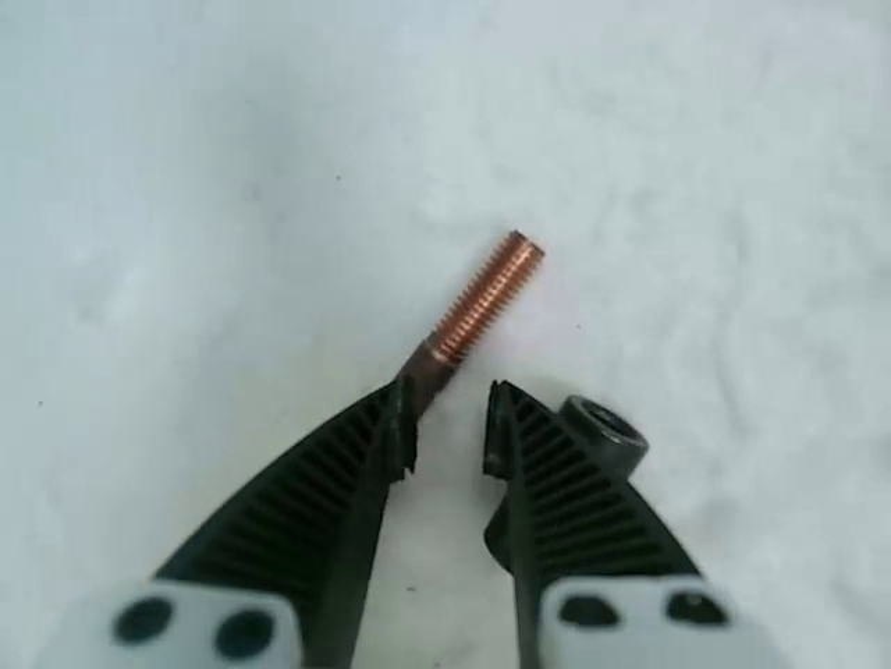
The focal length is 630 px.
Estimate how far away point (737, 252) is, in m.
0.107
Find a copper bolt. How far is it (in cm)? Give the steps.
Position in the image: (496, 285)
Opposite edges: (415, 387), (529, 241)
Size in the image = sqrt((529 - 415)^2 + (387 - 241)^2) = 185 px
Real size ≈ 3.7 cm
Depth = focal length * real size / size in the image = 630 * 3.7 / 185 = 12.6 cm
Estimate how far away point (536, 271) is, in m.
0.121
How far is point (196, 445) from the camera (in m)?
0.158
